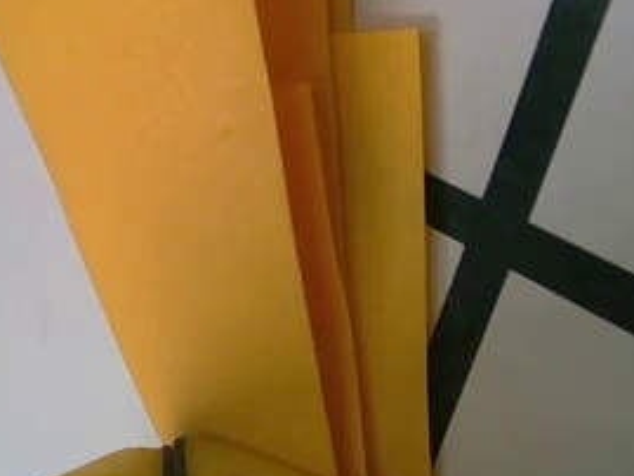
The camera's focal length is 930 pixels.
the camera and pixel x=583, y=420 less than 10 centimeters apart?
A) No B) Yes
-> B
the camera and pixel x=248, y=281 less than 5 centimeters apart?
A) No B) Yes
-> A
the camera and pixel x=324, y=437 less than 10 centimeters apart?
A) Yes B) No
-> A
